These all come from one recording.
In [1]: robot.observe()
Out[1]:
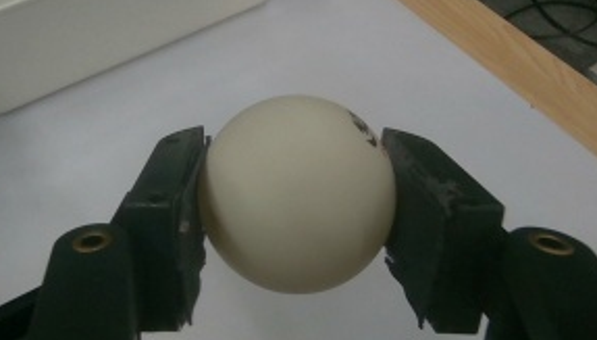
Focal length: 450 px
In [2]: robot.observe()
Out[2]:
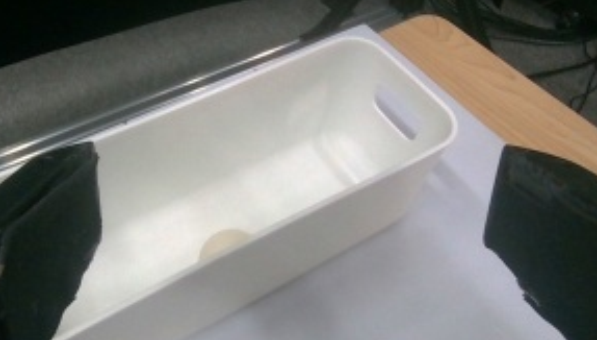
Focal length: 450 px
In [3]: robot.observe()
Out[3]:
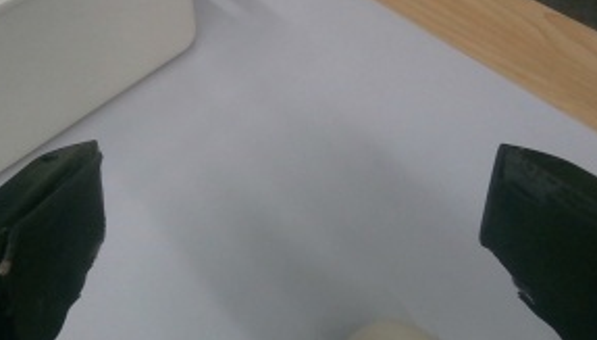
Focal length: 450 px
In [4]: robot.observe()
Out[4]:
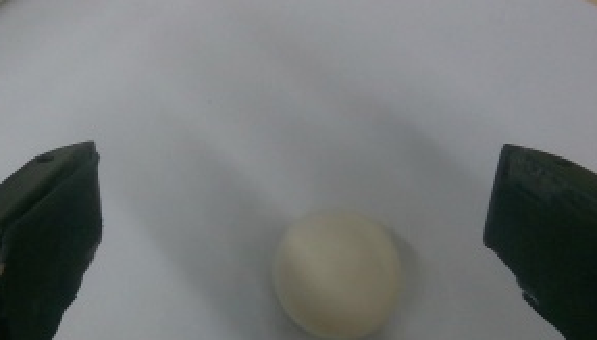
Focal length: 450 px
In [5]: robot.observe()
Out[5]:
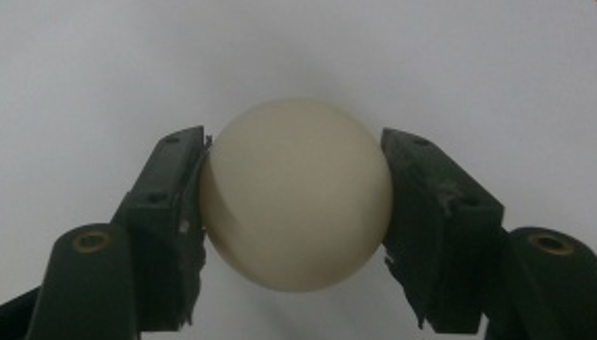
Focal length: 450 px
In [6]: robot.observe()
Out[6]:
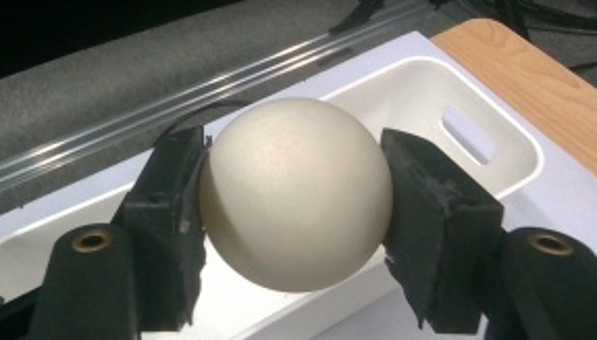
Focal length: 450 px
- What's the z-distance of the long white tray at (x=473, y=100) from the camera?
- 27.0cm.
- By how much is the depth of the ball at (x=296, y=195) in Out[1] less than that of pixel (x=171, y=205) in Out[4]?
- 9.4cm.
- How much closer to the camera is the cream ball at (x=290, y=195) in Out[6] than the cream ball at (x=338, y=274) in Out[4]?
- 8.1cm.
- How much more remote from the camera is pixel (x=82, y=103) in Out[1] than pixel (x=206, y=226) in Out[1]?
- 24.0cm.
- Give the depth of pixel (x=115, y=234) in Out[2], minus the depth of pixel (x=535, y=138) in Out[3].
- 4.3cm.
